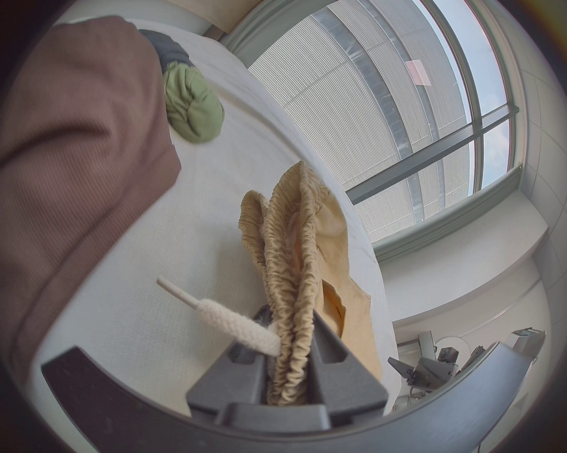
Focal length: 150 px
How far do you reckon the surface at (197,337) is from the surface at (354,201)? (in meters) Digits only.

1.484

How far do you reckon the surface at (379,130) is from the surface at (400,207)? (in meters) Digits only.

0.820

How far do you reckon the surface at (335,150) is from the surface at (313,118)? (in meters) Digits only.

0.319

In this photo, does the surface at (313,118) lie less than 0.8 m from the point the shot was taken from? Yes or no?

No

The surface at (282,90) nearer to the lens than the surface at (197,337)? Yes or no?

No

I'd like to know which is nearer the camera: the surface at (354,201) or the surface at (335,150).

surface at (335,150)

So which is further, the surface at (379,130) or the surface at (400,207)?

surface at (400,207)

